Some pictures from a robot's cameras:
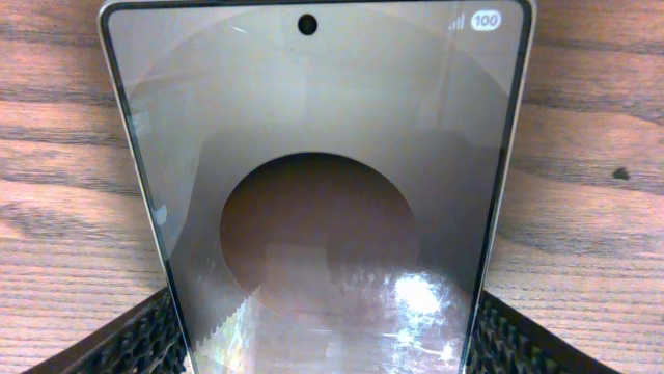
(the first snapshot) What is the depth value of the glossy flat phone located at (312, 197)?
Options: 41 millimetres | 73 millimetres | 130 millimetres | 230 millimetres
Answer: 73 millimetres
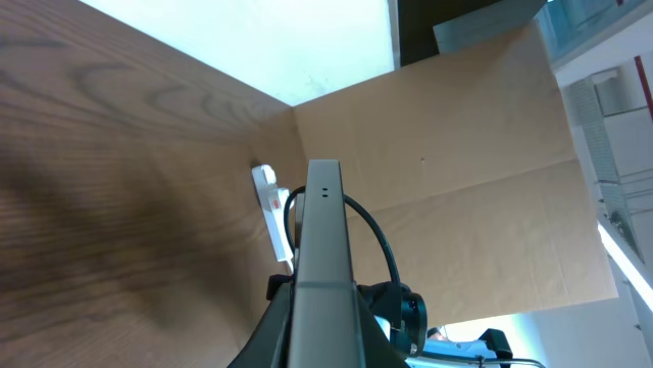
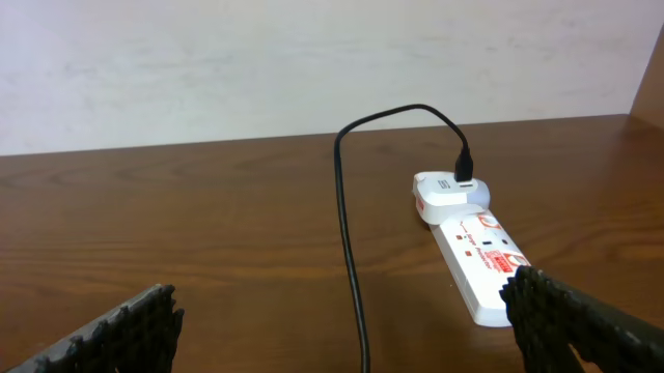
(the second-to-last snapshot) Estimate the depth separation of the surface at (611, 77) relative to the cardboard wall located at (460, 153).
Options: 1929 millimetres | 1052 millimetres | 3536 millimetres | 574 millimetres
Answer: 1929 millimetres
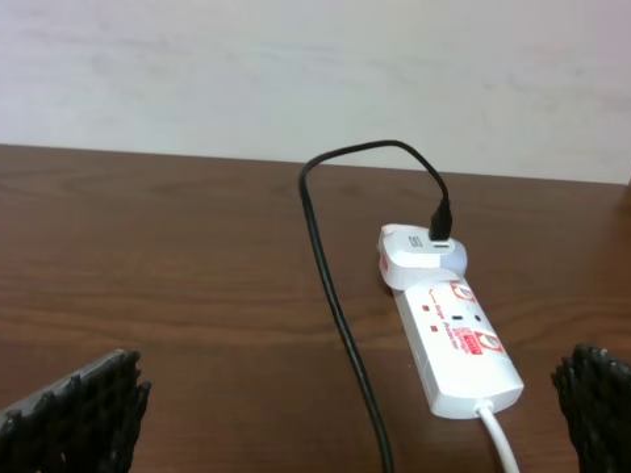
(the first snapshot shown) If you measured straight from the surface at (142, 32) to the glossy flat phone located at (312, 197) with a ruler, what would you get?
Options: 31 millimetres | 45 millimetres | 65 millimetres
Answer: 45 millimetres
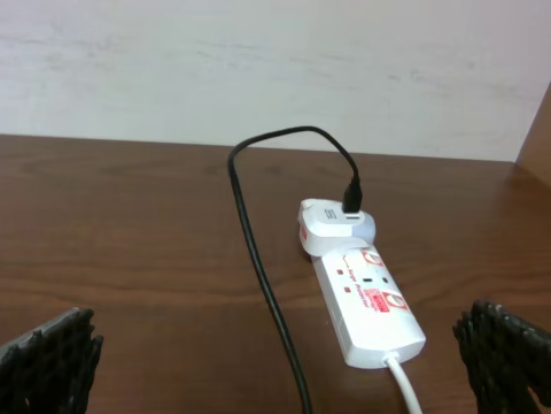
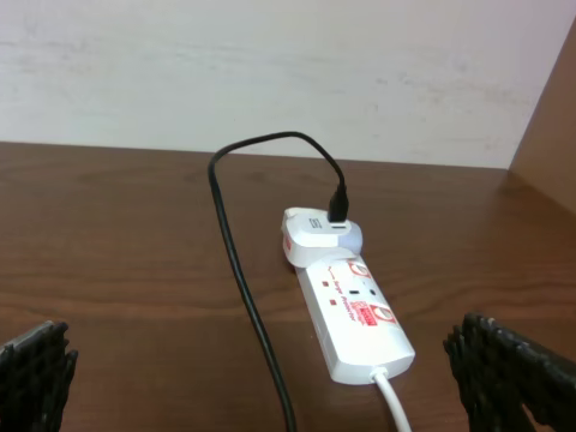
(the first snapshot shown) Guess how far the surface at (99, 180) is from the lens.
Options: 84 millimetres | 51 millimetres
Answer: 84 millimetres
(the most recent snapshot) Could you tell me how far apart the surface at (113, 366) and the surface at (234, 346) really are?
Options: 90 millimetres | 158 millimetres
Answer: 90 millimetres
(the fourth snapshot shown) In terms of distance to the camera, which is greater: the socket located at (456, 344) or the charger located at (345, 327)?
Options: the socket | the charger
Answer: the charger
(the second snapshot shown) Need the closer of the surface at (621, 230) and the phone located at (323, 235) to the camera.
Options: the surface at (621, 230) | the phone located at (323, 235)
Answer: the phone located at (323, 235)
